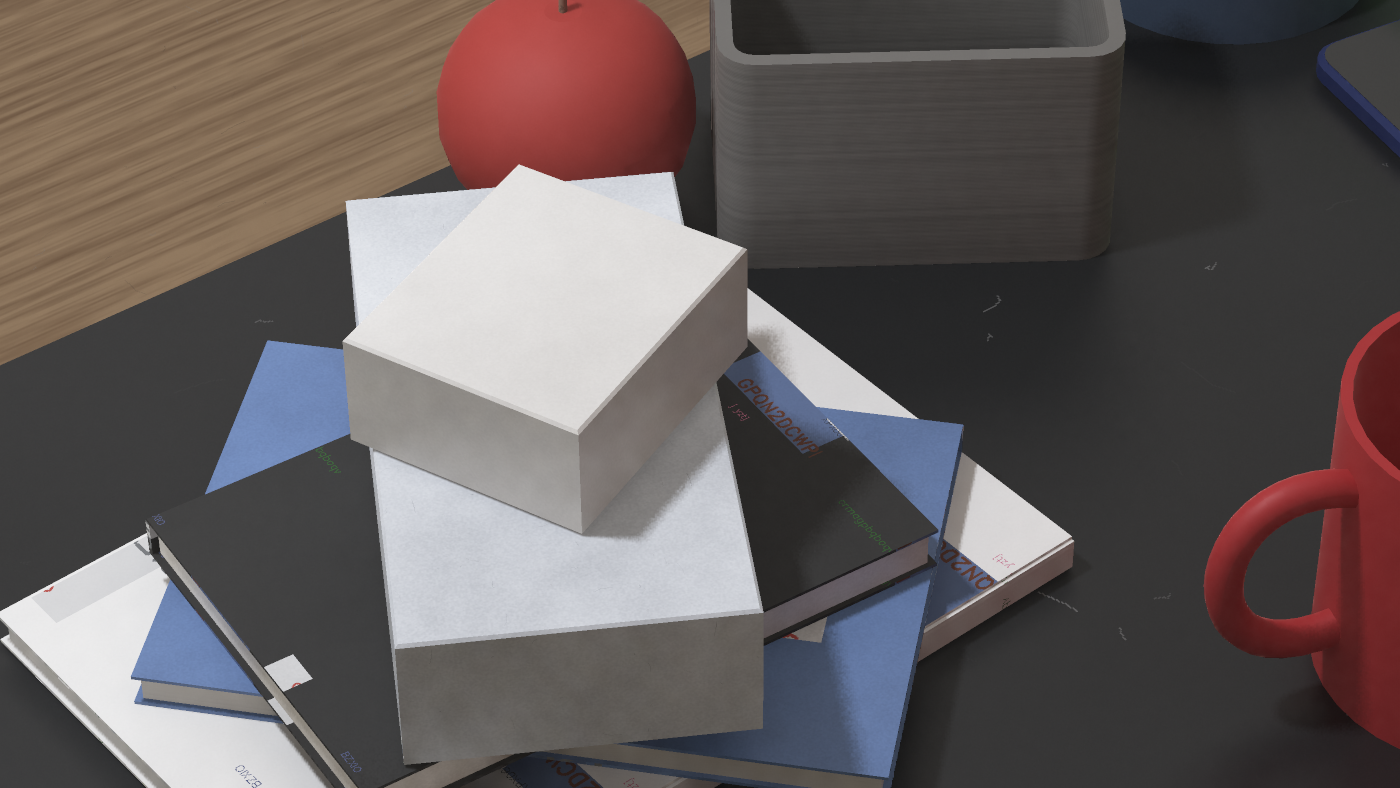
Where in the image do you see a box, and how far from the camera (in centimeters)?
(547, 346), 101.5 centimeters

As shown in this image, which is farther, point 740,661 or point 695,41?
point 695,41

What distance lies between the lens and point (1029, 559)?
1101mm

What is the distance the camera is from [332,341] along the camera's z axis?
1186 millimetres

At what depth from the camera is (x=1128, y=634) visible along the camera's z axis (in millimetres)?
1095

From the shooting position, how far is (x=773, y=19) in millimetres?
1249

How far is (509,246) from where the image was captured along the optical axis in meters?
1.044

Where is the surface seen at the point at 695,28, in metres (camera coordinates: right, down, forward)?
(-0.003, -0.247, 2.808)

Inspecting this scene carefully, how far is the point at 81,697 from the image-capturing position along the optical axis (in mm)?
1065

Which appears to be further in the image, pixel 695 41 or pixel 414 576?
pixel 695 41

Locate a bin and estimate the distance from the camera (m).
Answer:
[915,129], 1.176 m

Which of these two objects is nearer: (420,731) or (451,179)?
(420,731)

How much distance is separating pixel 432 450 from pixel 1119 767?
194mm

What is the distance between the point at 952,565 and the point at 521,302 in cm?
14.8

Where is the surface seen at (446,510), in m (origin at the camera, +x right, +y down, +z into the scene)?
(-0.062, 0.029, 1.022)

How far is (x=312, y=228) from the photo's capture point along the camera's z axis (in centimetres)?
122.4

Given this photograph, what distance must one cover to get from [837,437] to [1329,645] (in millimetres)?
141

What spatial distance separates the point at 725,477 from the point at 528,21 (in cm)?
20.7

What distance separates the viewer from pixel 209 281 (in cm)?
120.6
